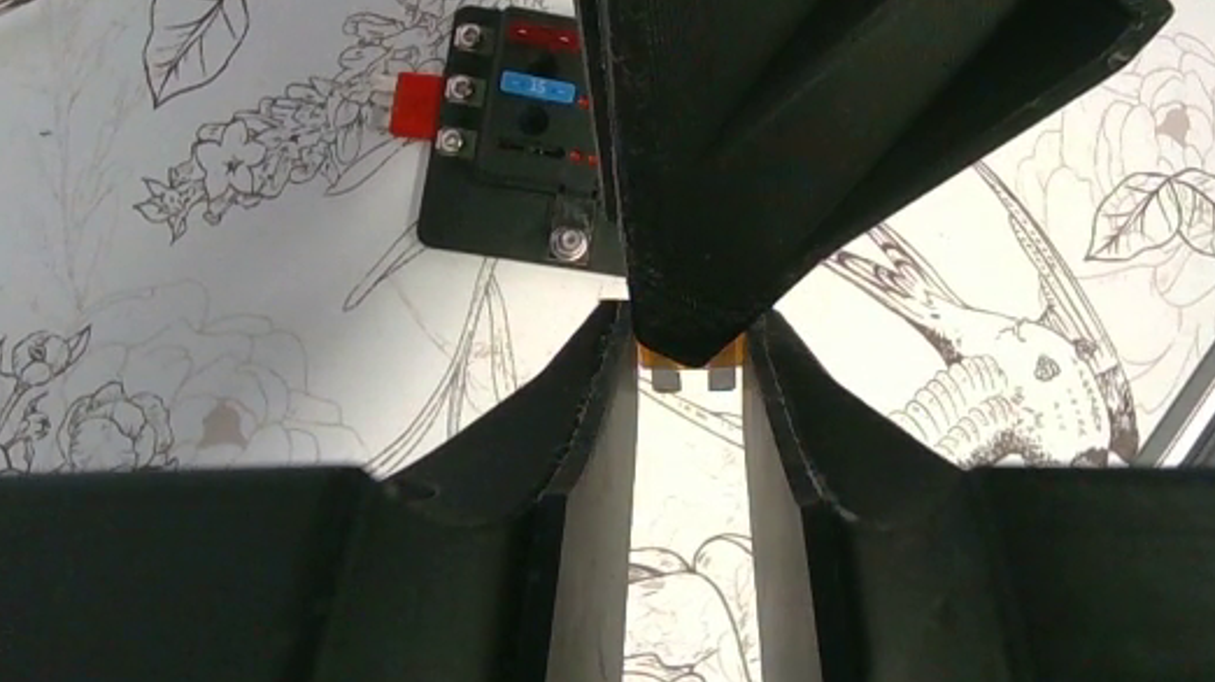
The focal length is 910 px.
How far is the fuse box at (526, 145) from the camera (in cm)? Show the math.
True size ≈ 7.0 cm
Opposite edges: (520, 259), (534, 10)
Size in pixels = √((534 - 520)² + (259 - 10)²) = 249 px
Distance from the camera = focal length × true size / size in pixels = 910 × 7.0 / 249 = 25.6 cm
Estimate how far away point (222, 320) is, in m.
0.250
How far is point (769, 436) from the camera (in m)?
0.091
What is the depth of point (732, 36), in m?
0.106
